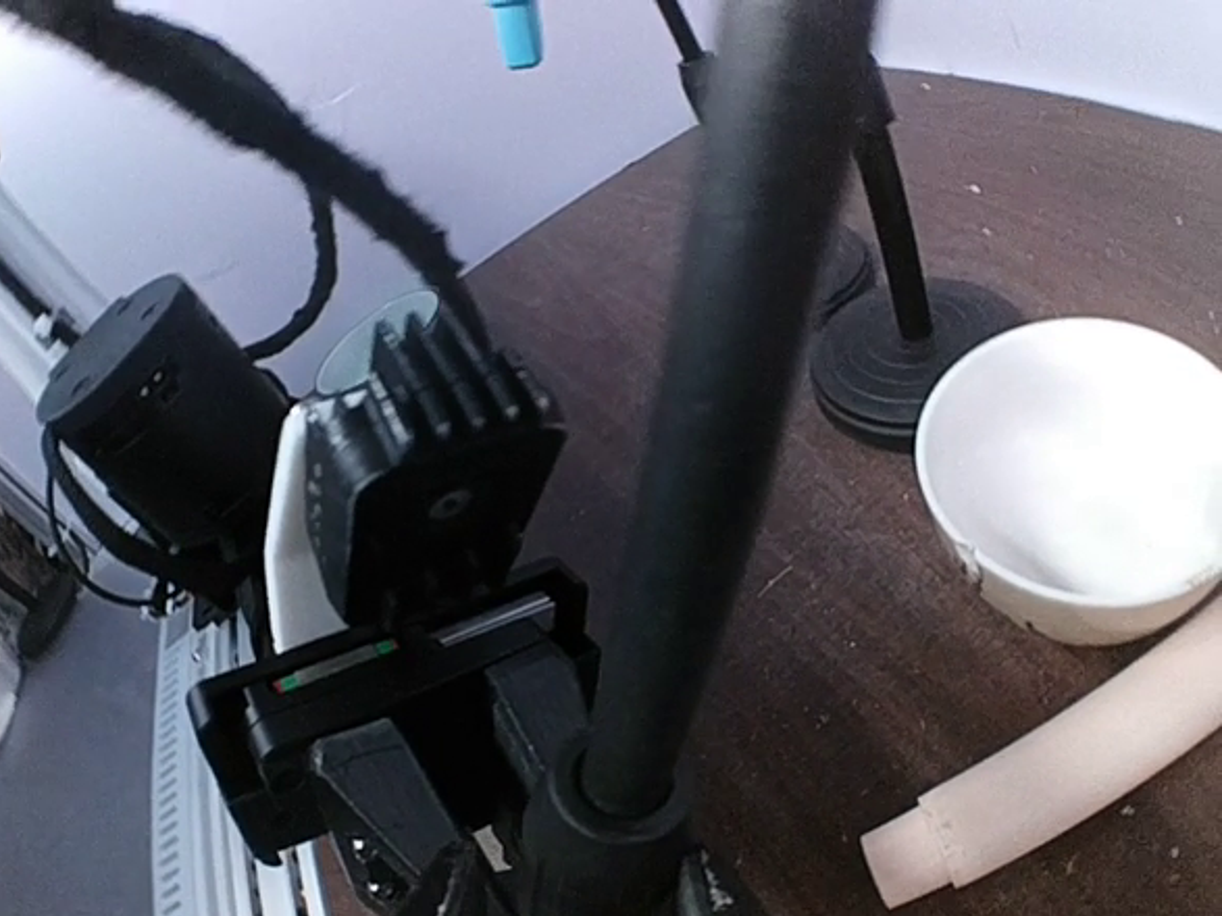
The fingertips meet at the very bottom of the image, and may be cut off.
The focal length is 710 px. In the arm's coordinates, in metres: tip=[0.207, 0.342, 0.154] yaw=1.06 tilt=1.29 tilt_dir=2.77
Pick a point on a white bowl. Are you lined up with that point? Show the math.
White bowl: pixel (1071, 438)
Spot straight below the gripper: (577, 873)
Error right in the image ~ 0.152 m
Error up in the image ~ 0.139 m
Image right, in the arm's axes = (cos(yaw), sin(yaw)) = (cos(1.06), sin(1.06)) = (0.489, 0.872)
Image up, in the arm's axes = (-sin(yaw), cos(yaw)) = (-0.872, 0.489)
Move = error right * image right + error up * image up = 0.152 * (0.489, 0.872) + 0.139 * (-0.872, 0.489) = (-0.047, 0.201) m
Target = tip + move = (0.207, 0.342) + (-0.047, 0.201) = (0.160, 0.543) m
Distance to move = sqrt((-0.047)**2 + 0.201**2) = 0.206 m
Lined up (within 0.02 m)? 0.206 >= 0.02, so no
